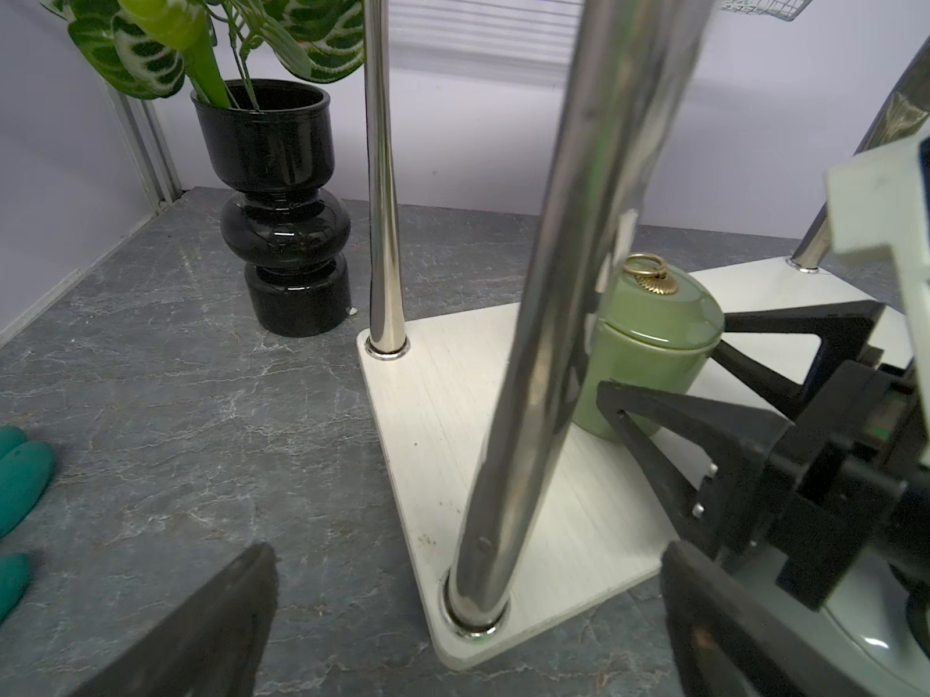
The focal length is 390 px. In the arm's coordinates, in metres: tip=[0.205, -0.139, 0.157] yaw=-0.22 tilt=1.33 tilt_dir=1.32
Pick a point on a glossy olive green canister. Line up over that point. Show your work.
Glossy olive green canister: at (658, 332)
Spot straight below the gripper: (433, 661)
Error right in the picture: about 0.095 m
Error up in the picture: about 0.103 m
Picture right, in the arm's axes = (cos(yaw), sin(yaw)) = (cos(-0.22), sin(-0.22)) = (0.976, -0.218)
Picture up, in the arm's axes = (-sin(yaw), cos(yaw)) = (0.218, 0.976)
Move = error right * picture right + error up * picture up = 0.095 * (0.976, -0.218) + 0.103 * (0.218, 0.976) = (0.115, 0.080) m
New position = tip + move = (0.205, -0.139) + (0.115, 0.080) = (0.320, -0.059) m
Length of the move = sqrt(0.115^2 + 0.080^2) = 0.140 m
Lined up before the move (within 0.02 m)? 0.140 >= 0.02, so no
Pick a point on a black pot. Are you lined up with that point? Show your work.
Black pot: at (286, 223)
Spot straight below the gripper: (433, 661)
Error right in the picture: about -0.130 m
Error up in the picture: about 0.252 m
Picture right, in the arm's axes = (cos(yaw), sin(yaw)) = (cos(-0.22), sin(-0.22)) = (0.976, -0.218)
Picture up, in the arm's axes = (-sin(yaw), cos(yaw)) = (0.218, 0.976)
Move = error right * picture right + error up * picture up = -0.130 * (0.976, -0.218) + 0.252 * (0.218, 0.976) = (-0.072, 0.274) m
New position = tip + move = (0.205, -0.139) + (-0.072, 0.274) = (0.133, 0.135) m
Length of the move = sqrt((-0.072)^2 + 0.274^2) = 0.283 m
Lined up (within 0.02 m)? 0.283 >= 0.02, so no
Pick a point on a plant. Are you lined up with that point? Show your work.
Plant: at (131, 54)
Spot straight below the gripper: (433, 661)
Error right in the picture: about -0.159 m
Error up in the picture: about 0.178 m
Picture right, in the arm's axes = (cos(yaw), sin(yaw)) = (cos(-0.22), sin(-0.22)) = (0.976, -0.218)
Picture up, in the arm's axes = (-sin(yaw), cos(yaw)) = (0.218, 0.976)
Move = error right * picture right + error up * picture up = -0.159 * (0.976, -0.218) + 0.178 * (0.218, 0.976) = (-0.116, 0.208) m
New position = tip + move = (0.205, -0.139) + (-0.116, 0.208) = (0.089, 0.069) m
Length of the move = sqrt((-0.116)^2 + 0.208^2) = 0.238 m
Lined up (within 0.02 m)? 0.238 >= 0.02, so no
